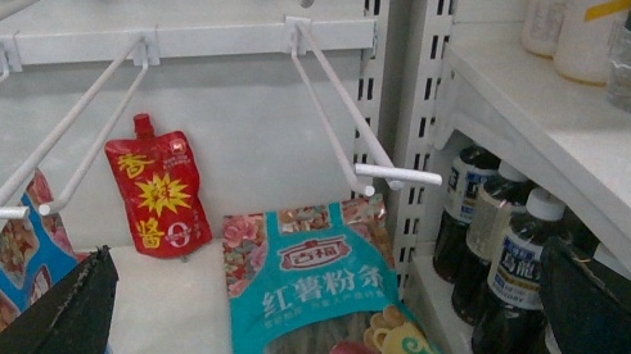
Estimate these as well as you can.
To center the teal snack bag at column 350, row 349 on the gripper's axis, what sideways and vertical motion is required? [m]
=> Shift 0.054 metres to the right and 0.295 metres down.
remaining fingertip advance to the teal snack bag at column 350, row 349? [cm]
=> About 22.2 centimetres along the axis.
